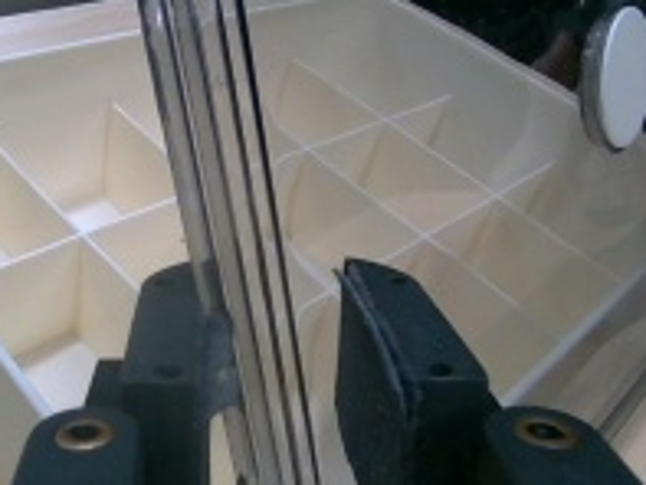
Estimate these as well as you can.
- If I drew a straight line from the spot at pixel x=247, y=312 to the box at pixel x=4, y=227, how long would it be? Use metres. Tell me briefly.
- About 0.212 m, straight-line.
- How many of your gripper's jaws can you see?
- Two
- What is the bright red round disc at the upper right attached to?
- The disc there is white, not red.
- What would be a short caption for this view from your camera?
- Gripper above a compartmented box
